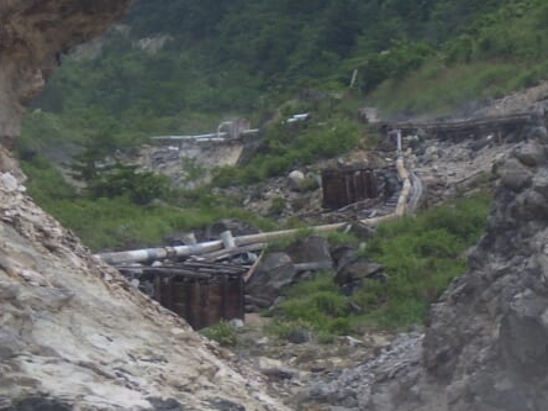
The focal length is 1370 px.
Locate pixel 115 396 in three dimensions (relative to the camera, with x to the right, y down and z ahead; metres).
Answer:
(-1.02, 1.23, 8.74)

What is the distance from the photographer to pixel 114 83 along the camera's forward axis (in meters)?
42.5

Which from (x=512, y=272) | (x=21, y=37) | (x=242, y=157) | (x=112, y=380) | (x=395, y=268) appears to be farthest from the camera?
(x=242, y=157)

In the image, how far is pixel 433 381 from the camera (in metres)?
12.7

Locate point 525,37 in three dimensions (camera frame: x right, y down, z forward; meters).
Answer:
(5.31, -3.54, 29.21)

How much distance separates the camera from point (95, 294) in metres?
10.2

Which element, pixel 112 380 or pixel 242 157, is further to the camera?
pixel 242 157

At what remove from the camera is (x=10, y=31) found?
570 inches

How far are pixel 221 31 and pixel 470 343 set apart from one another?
33.5 meters

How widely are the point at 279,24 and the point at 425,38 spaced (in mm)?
7948

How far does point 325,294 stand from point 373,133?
1154cm

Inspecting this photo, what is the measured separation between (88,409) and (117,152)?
24921 millimetres

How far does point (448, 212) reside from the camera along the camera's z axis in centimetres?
2082

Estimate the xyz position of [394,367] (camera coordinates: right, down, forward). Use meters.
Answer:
(1.20, 1.61, 13.57)

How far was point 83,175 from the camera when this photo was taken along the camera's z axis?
86.8 ft

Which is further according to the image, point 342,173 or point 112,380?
point 342,173

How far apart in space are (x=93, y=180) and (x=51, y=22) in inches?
440

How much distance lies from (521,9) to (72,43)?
723 inches

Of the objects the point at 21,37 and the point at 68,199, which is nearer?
the point at 21,37

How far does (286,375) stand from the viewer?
48.9 feet

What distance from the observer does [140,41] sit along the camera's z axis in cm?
4718

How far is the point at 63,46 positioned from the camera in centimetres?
1554

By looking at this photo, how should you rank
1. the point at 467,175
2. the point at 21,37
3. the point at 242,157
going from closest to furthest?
1. the point at 21,37
2. the point at 467,175
3. the point at 242,157
